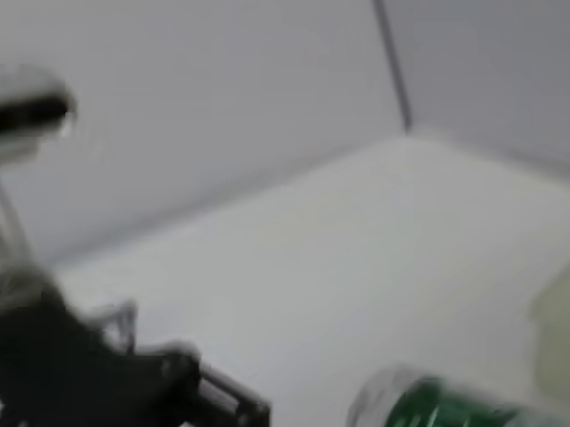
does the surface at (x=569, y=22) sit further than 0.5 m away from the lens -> Yes
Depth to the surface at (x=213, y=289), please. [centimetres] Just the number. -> 73.2
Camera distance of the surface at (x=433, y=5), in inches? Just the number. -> 32.5
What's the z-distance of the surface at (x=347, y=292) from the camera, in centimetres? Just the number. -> 66.9
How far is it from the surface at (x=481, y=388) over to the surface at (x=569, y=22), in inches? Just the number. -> 11.5
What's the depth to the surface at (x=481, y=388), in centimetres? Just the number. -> 52.5
